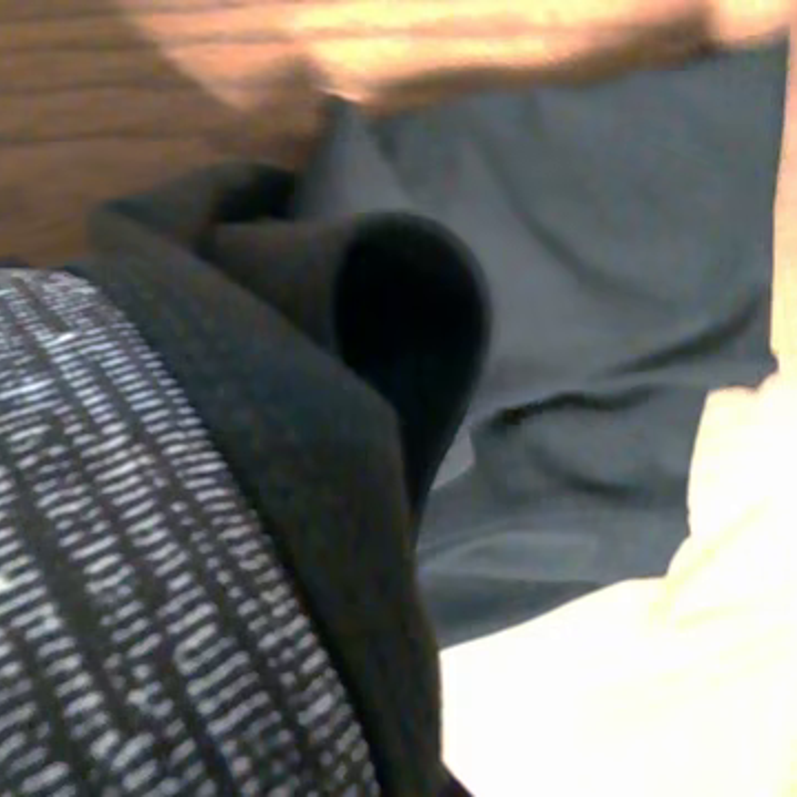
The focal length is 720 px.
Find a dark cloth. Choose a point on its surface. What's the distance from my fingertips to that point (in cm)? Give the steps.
Where the fingertips would meet: at (292, 653), depth ≈ 9.5 cm
Dark cloth: at (596, 184), depth ≈ 27.5 cm
Ahead = object depth − fingertip depth = 27.5 − 9.5 = 18.0 cm
Right of the fingertips ≈ 11.5 cm
Down from the fingertips ≈ -11.6 cm
Total distance = √(ahead² + right² + down²) = √(18.0² + 11.5² + (-11.6)²) = 24.3 cm
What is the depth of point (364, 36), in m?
0.243
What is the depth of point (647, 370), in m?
0.295
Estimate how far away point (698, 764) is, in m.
0.338
